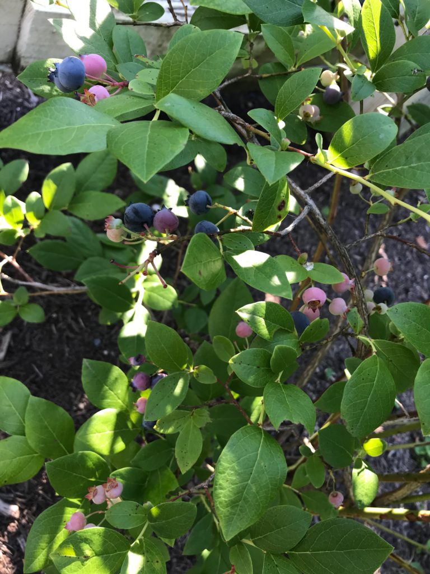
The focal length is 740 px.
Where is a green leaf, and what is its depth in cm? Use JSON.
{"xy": [246, 478], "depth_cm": 33.3}
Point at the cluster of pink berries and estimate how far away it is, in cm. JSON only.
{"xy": [97, 499], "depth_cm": 40.7}
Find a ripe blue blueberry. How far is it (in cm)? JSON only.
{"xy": [68, 74], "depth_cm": 34.1}
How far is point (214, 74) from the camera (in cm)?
30.2
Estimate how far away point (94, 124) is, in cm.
28.1
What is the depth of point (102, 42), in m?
0.380
